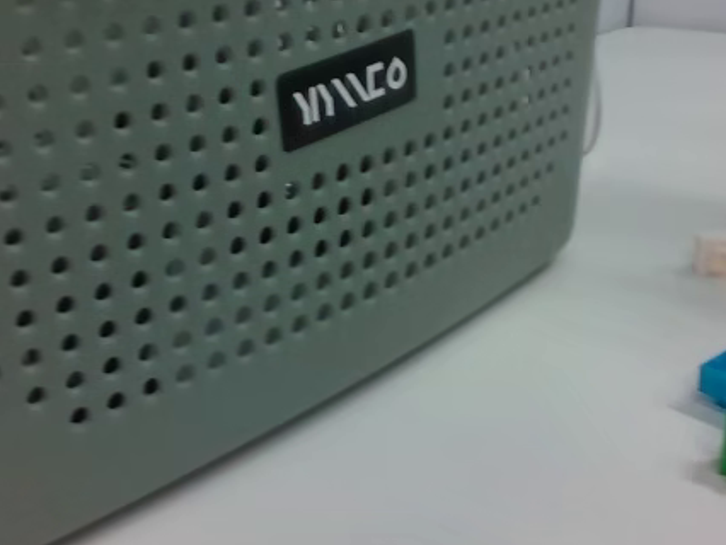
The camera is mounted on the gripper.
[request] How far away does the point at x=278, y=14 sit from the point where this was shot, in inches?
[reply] 10.4 in
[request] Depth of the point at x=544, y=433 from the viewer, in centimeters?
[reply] 32.0 cm
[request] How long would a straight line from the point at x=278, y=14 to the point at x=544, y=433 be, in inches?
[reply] 5.9 in
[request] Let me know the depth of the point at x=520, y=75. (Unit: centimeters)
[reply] 36.1 cm
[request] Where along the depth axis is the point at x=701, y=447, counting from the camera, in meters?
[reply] 0.313 m
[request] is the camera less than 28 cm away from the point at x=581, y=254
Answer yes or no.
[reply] no
